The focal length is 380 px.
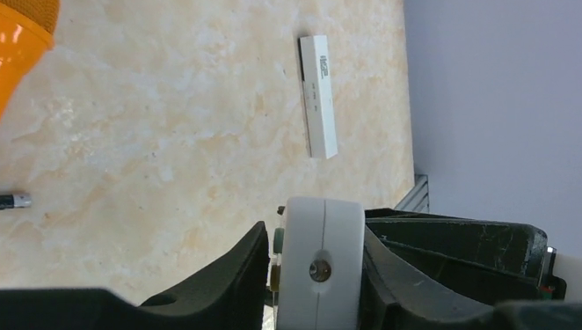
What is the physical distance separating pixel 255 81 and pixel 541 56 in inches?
21.30

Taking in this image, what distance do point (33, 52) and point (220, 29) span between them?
0.603ft

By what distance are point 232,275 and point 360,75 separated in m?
0.54

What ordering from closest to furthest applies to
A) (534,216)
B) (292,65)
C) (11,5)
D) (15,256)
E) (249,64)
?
(11,5) → (15,256) → (249,64) → (292,65) → (534,216)

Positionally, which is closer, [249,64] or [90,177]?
[90,177]

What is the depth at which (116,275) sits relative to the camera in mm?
307

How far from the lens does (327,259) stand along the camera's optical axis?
102mm

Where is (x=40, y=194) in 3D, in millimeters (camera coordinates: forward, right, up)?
(263, -169, -20)

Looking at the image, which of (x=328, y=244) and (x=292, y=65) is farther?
(x=292, y=65)

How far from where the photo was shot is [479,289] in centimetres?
15.8

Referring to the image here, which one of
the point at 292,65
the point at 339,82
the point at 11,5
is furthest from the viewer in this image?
the point at 339,82

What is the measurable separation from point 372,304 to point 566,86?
0.73 m

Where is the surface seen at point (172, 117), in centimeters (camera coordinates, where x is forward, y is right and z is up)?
(33.9, -10.3, 4.1)

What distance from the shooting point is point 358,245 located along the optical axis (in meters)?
0.10

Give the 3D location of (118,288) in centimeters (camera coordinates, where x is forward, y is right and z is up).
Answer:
(30.8, -13.9, -9.9)

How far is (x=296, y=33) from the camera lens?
1.527 ft

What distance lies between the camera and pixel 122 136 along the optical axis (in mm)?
305

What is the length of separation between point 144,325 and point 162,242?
318 mm

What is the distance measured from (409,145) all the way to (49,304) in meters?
0.79

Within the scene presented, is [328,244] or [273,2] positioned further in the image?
[273,2]

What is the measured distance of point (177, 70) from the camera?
0.34 metres

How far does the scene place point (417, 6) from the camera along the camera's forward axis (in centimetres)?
74.1

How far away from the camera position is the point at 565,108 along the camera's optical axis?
0.65 meters
